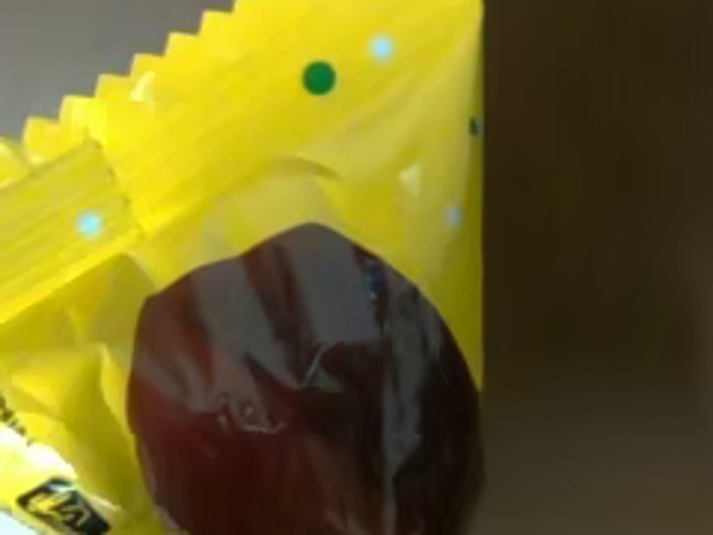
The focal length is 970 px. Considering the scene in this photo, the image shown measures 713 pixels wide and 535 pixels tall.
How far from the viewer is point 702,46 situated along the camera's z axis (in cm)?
15.3

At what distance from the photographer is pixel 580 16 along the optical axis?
154mm

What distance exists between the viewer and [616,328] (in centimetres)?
16.1

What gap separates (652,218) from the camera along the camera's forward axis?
15.8 centimetres

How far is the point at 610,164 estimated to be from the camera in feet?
0.515

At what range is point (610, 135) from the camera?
0.156 metres

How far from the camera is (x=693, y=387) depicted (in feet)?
0.533

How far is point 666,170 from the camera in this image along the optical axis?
0.515ft

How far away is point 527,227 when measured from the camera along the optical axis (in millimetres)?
159

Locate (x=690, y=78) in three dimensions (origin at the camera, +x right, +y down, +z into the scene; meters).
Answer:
(0.052, -0.029, 0.154)
